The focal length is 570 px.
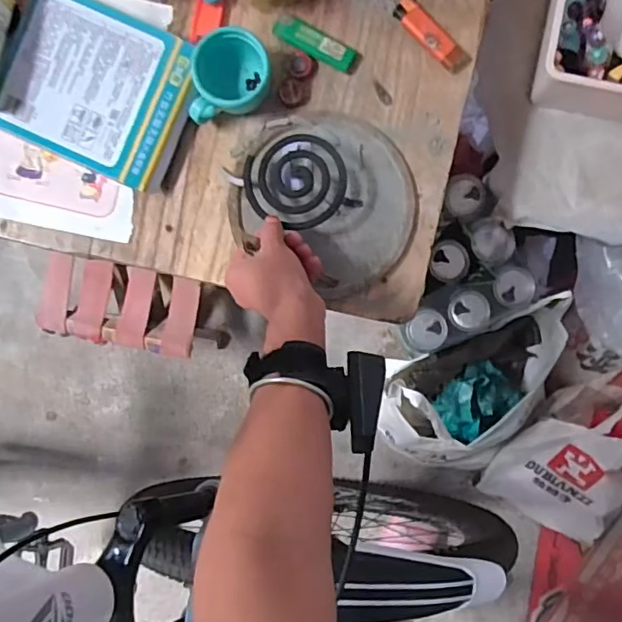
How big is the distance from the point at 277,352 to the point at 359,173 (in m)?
0.240

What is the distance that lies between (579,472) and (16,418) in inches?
40.05

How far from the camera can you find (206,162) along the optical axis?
1.872 ft

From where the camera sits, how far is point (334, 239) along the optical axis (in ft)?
1.828

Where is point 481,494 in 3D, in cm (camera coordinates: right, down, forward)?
(32.2, 34.6, 102.7)

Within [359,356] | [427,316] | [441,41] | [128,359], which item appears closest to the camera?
[359,356]

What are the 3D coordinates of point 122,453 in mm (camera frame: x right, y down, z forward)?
(-357, 272, 1085)

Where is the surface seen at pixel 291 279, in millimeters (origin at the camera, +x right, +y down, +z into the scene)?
(-15, -24, 445)

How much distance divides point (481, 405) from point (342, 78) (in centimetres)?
45.4

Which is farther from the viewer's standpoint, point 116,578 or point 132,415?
point 132,415

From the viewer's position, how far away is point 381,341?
104.4 centimetres

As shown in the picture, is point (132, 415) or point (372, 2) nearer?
point (372, 2)

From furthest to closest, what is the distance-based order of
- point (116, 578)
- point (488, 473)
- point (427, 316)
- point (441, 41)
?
point (488, 473) > point (427, 316) > point (441, 41) > point (116, 578)

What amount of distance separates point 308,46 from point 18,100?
276 millimetres

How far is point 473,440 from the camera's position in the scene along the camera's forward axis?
764mm

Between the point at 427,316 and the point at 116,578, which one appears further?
the point at 427,316

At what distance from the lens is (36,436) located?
1100mm

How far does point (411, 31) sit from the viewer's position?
1.817 ft

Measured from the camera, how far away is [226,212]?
562mm

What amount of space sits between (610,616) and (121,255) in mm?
1080

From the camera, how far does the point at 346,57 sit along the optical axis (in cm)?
55.1

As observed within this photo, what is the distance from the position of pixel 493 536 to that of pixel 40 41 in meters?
0.749

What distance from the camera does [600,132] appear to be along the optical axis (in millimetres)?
654
